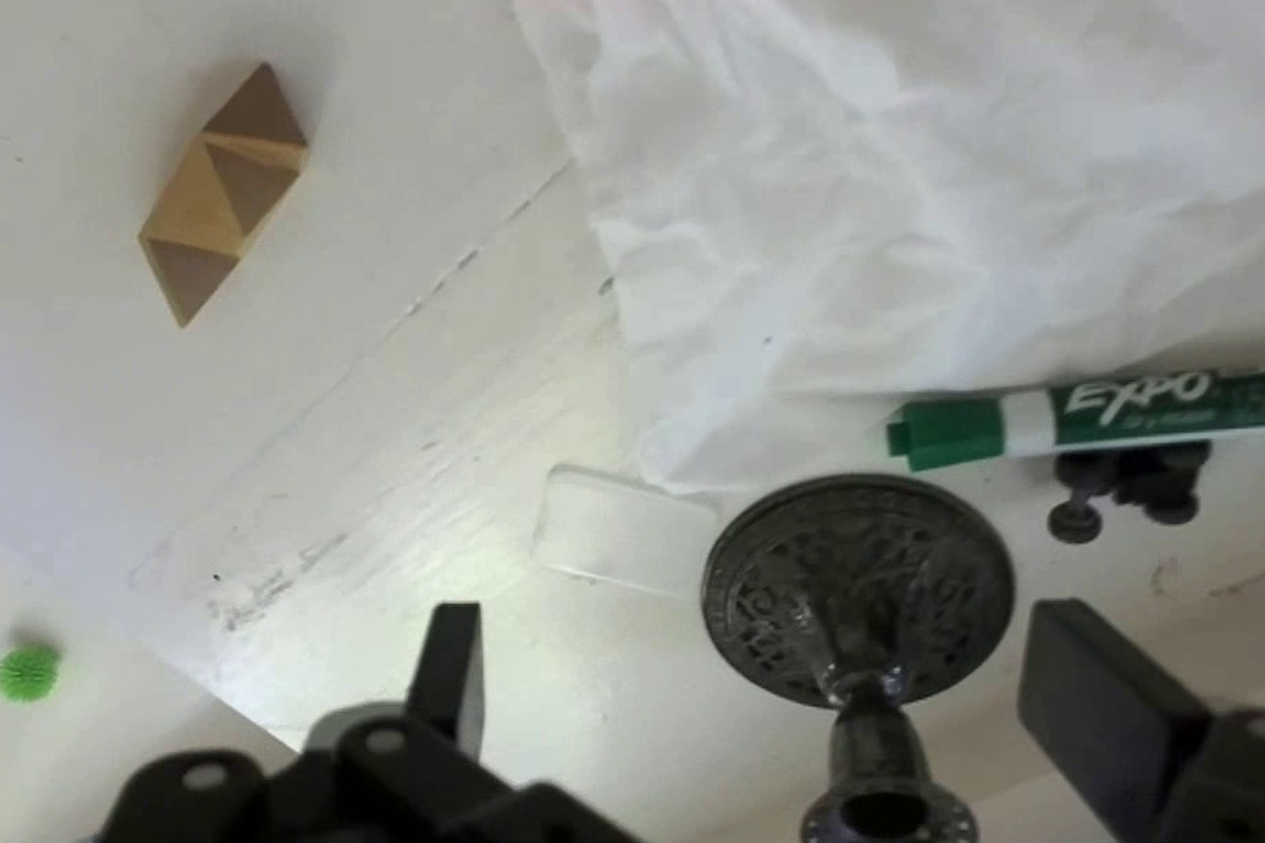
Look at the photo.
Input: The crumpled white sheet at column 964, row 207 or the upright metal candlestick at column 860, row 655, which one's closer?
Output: The crumpled white sheet
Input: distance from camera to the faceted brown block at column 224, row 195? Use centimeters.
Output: Around 24.7cm
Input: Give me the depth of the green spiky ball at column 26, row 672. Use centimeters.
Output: Around 76.8cm
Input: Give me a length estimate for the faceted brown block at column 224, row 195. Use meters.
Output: Around 0.058m
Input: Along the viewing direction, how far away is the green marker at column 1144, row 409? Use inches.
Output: Around 9.9in
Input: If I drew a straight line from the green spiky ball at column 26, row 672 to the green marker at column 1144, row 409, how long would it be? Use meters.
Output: Around 0.772m
